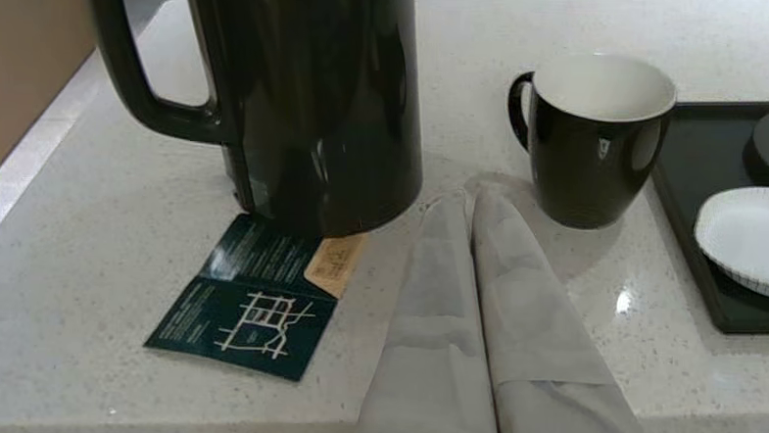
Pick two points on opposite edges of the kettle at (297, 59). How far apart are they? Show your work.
Real size ≈ 17.5 cm
Opposite edges: (108, 68), (414, 54)
Size in pixels = √((414 - 108)² + (68 - 54)²) = 306 px
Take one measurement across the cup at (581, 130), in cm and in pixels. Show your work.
Real size ≈ 11.8 cm
Opposite edges: (554, 218), (605, 55)
Size in pixels = √((605 - 554)² + (218 - 55)²) = 171 px
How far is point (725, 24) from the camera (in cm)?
69.8
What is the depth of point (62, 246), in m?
0.45
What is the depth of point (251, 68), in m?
0.35
